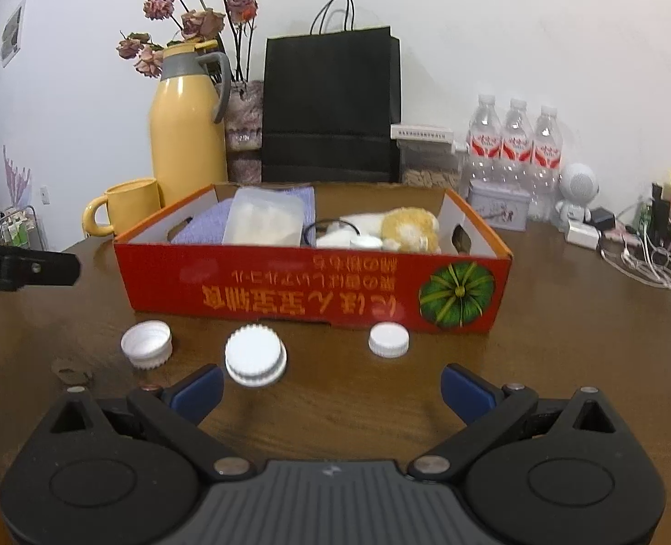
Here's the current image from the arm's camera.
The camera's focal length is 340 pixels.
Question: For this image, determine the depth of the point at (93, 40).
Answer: It's about 751 mm away.

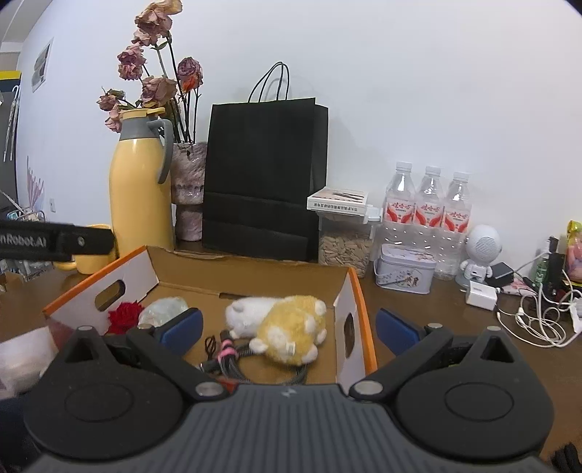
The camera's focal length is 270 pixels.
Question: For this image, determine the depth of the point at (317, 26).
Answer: It's about 483 mm away.

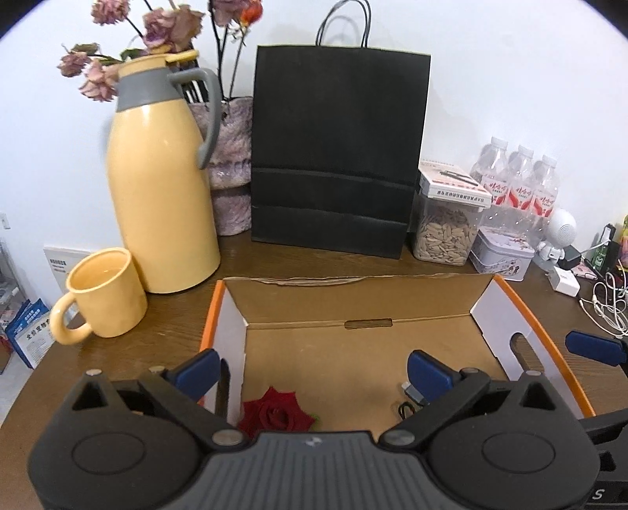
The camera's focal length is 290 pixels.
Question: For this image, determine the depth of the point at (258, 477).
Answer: It's about 47 mm away.

